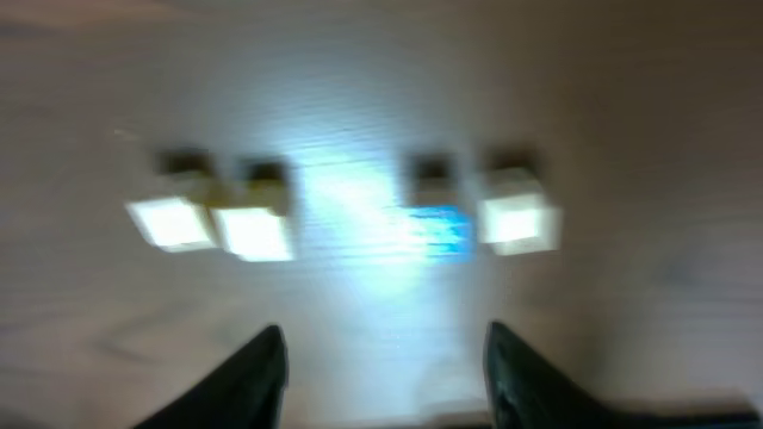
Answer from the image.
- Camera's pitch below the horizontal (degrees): 57
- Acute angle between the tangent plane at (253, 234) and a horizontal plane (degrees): 1
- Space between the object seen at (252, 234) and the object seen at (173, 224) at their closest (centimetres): 1.1
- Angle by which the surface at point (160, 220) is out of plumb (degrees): 83
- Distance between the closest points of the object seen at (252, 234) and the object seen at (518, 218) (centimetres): 10.7
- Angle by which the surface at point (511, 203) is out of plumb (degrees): 10
